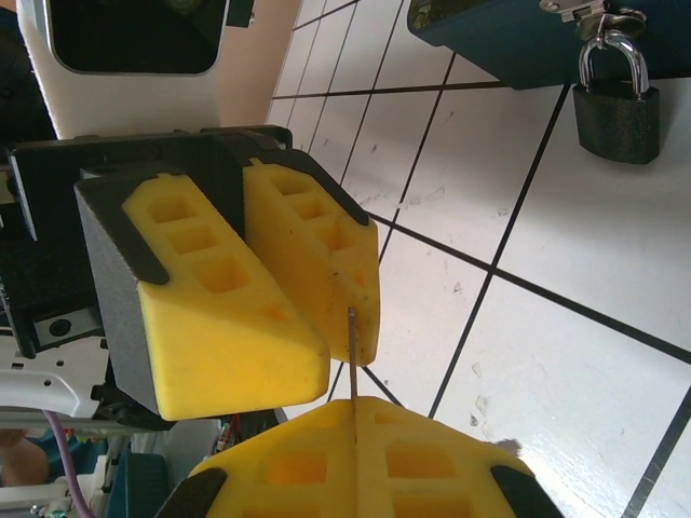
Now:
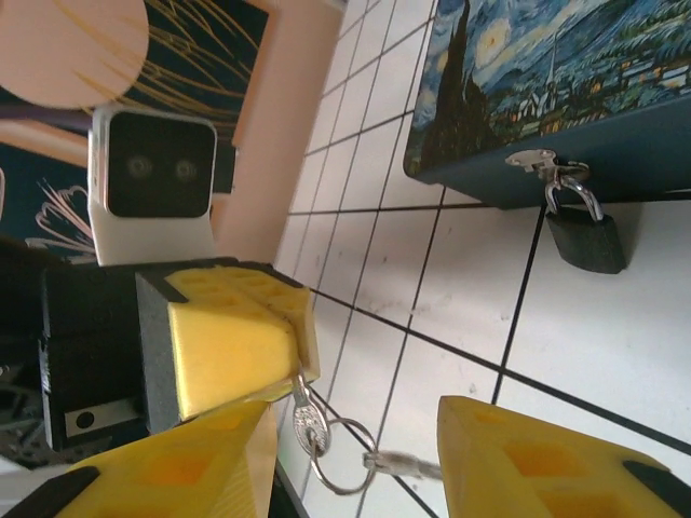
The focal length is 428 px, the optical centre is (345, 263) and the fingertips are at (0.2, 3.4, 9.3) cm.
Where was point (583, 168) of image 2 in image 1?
[639, 19]
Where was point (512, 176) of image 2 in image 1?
[540, 35]
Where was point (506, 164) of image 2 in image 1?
[540, 10]
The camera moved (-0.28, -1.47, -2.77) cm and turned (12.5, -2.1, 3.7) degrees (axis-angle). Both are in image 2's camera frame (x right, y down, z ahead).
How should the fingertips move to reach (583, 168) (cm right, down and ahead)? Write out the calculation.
Same point in image 1: (639, 19)
Lens distortion: small
Corrected for the turn = (639, 19) rotated by (-12.5, 2.1, -3.7) degrees = (620, 110)
Parallax in y = 110 - 168 = -58 px
Pixels from centre = 110 - 263 = -153 px
Depth = (focal length × move down - pixels from centre × move ahead) / parallax = (428 × (-1.47) - (-153) × (-2.77)) / (-58) = (-629.16 - 423.81) / (-58) = -1052.97 / (-58) = 18.2 cm
Right of the camera = (x - centre x) × depth / focal length = (583 - 345) × 18.2 / 428 = 10.1 cm
Down from the camera = (y - centre y) × depth / focal length = (168 - 263) × 18.2 / 428 = -4.0 cm
Offset = (right, down, depth) - fingertips = (10.1, -4.0, 18.2) - (0.2, 3.4, 9.3) = (9.9, -7.4, 8.9) cm
If I closed now, would that point be between the fingertips? no
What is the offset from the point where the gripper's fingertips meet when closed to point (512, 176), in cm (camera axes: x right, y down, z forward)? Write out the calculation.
Same point in image 1: (540, 35)
Lens distortion: small
Corrected for the turn = (540, 35) rotated by (-12.5, 2.1, -3.7) degrees = (530, 130)
Parallax in y = 130 - 176 = -46 px
Pixels from centre = 130 - 263 = -133 px
Depth = (focal length × move down - pixels from centre × move ahead) / parallax = (428 × (-1.47) - (-133) × (-2.77)) / (-46) = (-629.16 - 368.41) / (-46) = -997.57 / (-46) = 21.7 cm
Right of the camera = (x - centre x) × depth / focal length = (512 - 345) × 21.7 / 428 = 8.5 cm
Down from the camera = (y - centre y) × depth / focal length = (176 - 263) × 21.7 / 428 = -4.4 cm
Offset = (right, down, depth) - fingertips = (8.5, -4.4, 21.7) - (0.2, 3.4, 9.3) = (8.3, -7.8, 12.4) cm
If I closed now, would that point be between the fingertips? no
